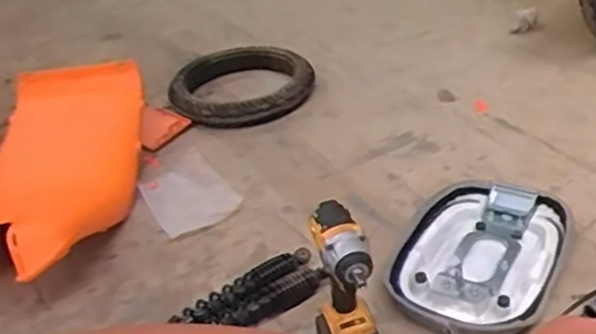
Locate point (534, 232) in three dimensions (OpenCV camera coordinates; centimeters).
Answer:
(42.4, 11.7, 119.1)

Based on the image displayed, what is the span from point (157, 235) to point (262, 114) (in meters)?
0.41

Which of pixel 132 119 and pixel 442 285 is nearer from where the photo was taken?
pixel 442 285

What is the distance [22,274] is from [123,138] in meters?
0.42

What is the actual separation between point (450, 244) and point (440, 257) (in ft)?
0.17

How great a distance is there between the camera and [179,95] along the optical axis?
163.9 cm

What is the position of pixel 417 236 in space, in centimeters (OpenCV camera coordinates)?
(21.1, 12.3, 119.2)

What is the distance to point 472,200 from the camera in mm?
1260

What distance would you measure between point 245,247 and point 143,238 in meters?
0.20

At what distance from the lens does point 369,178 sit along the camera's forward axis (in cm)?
140.9

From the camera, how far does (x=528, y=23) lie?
75.95 inches

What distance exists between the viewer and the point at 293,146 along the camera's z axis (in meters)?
1.51

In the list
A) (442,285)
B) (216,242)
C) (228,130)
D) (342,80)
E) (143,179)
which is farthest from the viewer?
(342,80)

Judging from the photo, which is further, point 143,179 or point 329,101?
point 329,101

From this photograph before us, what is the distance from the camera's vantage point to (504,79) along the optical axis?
66.77 inches

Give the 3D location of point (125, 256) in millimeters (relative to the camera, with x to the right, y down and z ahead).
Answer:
(-310, 163, 1279)

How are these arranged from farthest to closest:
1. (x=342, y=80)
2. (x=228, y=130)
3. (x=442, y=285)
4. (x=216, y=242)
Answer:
(x=342, y=80)
(x=228, y=130)
(x=216, y=242)
(x=442, y=285)

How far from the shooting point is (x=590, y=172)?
4.441ft

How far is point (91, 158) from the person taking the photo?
146.4 cm

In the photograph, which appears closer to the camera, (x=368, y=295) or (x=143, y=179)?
(x=368, y=295)

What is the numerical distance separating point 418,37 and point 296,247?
93.8 cm

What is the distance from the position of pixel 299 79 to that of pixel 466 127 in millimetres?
421

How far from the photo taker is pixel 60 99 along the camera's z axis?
1522mm
